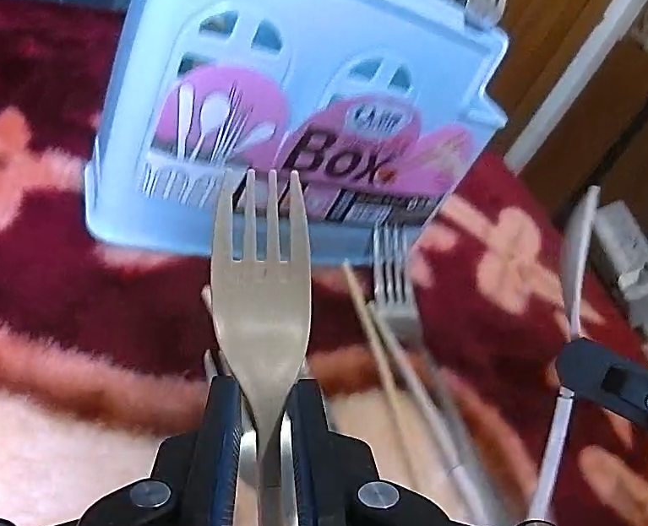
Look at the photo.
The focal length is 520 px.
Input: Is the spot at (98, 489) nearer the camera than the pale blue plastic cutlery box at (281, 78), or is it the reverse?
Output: the spot at (98, 489)
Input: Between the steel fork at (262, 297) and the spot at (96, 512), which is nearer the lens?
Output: the spot at (96, 512)
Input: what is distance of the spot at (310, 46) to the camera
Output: 7.1in
